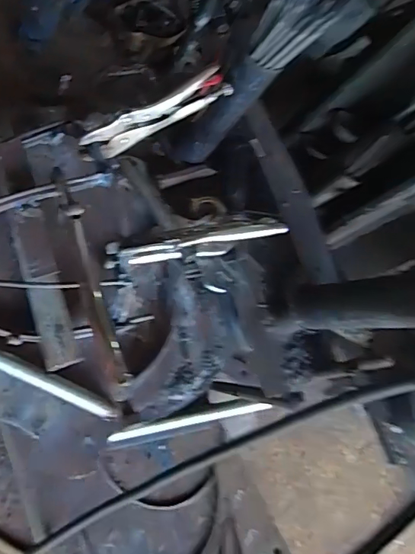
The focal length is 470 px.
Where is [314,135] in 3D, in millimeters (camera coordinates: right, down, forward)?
(158, -227, 734)

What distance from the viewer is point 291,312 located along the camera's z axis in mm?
618

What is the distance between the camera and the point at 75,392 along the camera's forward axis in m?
0.479

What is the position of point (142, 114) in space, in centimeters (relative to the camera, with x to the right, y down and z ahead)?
(-6.9, -17.5, 46.6)

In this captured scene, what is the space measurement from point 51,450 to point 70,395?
0.370 meters

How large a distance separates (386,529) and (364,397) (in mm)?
1237

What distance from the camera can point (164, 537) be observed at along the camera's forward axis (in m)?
0.794

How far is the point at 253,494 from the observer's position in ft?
2.923

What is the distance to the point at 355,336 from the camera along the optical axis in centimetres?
68.8

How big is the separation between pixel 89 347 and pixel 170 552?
42.7cm

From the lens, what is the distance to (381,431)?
61.4 cm

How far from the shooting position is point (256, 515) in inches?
34.57

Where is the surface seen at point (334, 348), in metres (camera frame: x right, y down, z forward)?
(0.149, 0.074, 0.683)

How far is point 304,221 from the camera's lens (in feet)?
2.187

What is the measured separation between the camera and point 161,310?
0.554m
